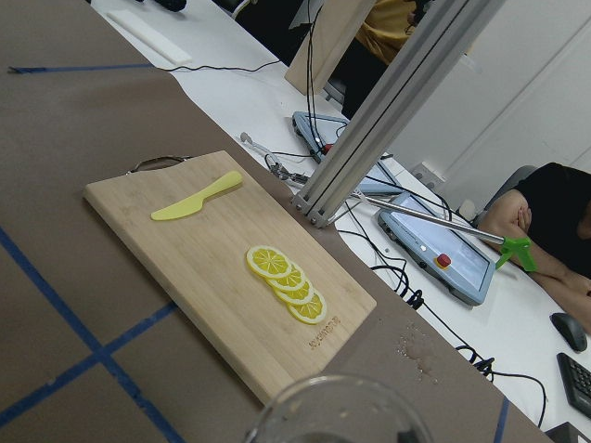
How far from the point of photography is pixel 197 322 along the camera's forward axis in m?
0.45

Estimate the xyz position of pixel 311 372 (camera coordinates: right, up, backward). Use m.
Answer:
(0.017, -0.164, -0.465)

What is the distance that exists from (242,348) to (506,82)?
2.20 m

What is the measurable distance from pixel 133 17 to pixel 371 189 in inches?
29.14

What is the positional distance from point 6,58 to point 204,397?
53.5 centimetres

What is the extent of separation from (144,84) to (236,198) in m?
0.28

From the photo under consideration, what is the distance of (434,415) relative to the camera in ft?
1.76

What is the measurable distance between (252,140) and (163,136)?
0.34 metres

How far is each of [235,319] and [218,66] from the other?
86.7cm

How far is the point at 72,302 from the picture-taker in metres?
0.40

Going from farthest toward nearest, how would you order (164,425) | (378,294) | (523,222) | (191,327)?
(523,222), (378,294), (191,327), (164,425)

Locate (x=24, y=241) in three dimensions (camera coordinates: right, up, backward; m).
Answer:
(-0.265, -0.020, -0.420)

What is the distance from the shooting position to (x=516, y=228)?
3.934ft

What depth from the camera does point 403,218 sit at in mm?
1009

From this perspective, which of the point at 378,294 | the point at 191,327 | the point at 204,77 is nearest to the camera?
the point at 191,327

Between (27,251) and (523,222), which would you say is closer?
(27,251)

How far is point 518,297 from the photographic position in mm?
1098

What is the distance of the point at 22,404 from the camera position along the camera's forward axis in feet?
1.08

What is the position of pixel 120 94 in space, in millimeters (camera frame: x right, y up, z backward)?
(-271, 197, -664)

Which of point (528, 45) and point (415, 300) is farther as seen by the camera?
point (528, 45)

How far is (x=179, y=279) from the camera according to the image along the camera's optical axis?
46.2 centimetres

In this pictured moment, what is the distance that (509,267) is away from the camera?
120.0 centimetres

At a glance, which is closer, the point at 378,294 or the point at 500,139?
the point at 378,294
